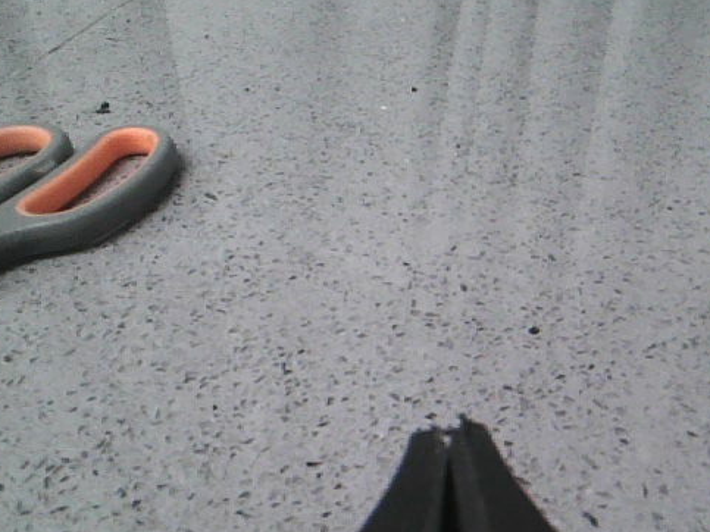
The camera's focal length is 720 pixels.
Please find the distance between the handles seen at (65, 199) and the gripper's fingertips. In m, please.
0.19
